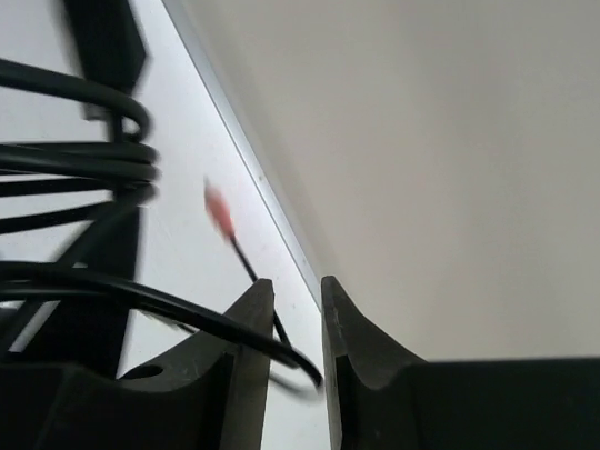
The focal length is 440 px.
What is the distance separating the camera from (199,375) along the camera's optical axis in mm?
71

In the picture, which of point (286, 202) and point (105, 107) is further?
point (286, 202)

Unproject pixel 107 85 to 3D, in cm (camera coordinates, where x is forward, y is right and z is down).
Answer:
(7.8, -3.4, -2.5)

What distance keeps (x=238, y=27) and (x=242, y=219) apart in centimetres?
21.7

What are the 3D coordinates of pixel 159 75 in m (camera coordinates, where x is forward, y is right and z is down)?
(0.460, -0.146, -0.156)

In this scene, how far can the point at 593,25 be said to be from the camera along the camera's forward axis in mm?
319

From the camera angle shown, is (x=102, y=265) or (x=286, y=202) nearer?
(x=102, y=265)

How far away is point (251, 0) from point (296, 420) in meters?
0.494

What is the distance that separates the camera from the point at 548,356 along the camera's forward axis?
0.495 m

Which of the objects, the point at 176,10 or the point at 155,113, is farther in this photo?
the point at 176,10

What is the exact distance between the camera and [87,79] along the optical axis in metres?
0.079

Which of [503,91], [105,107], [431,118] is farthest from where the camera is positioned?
[431,118]

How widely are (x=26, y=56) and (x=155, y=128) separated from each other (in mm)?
121

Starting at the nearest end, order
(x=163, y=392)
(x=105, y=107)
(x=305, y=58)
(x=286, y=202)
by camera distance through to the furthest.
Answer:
(x=163, y=392)
(x=105, y=107)
(x=305, y=58)
(x=286, y=202)

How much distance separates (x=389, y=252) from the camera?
1.776ft

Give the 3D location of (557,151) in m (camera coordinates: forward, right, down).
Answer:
(0.377, 0.226, -0.064)

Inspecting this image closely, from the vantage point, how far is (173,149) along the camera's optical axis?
462mm

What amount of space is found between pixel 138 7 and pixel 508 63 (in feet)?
1.183

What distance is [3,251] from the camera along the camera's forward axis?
33.9cm

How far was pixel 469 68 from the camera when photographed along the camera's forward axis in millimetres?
381

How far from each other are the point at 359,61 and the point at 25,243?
33.9 cm

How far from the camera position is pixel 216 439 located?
0.073 m

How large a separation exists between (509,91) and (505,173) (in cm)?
7.9
